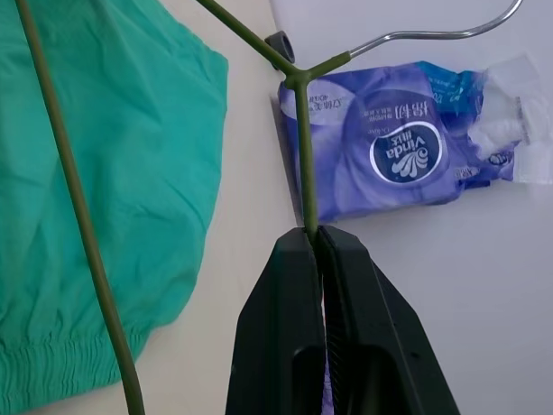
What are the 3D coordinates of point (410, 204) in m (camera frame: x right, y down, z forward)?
(0.215, -0.005, 0.565)

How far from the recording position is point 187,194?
0.269 metres

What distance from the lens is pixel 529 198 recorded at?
0.608 meters

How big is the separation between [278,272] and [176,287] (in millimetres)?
172

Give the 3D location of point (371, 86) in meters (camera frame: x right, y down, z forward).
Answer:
(0.158, -0.202, 0.586)

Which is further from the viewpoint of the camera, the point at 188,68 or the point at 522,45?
the point at 522,45

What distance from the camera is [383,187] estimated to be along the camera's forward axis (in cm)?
56.2

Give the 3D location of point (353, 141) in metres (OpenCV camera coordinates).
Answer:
(0.124, -0.106, 0.569)

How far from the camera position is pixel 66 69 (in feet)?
0.674

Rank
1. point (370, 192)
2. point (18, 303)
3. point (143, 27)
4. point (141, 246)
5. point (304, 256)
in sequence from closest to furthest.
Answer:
point (304, 256), point (18, 303), point (141, 246), point (143, 27), point (370, 192)

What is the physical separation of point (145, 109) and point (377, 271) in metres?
0.231

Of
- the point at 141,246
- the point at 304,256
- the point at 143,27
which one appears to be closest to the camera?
the point at 304,256

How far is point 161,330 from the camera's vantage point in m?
0.239

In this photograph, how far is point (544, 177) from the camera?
59.1 cm

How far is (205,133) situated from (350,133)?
29.9 cm

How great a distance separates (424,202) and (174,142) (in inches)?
17.00

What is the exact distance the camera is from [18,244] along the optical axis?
14.6cm

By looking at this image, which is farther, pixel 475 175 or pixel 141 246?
pixel 475 175

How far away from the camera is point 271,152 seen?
0.535m

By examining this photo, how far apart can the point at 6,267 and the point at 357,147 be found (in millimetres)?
503

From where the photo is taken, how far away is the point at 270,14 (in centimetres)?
73.8

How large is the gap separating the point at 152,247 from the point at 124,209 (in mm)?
29

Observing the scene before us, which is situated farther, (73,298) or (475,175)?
(475,175)
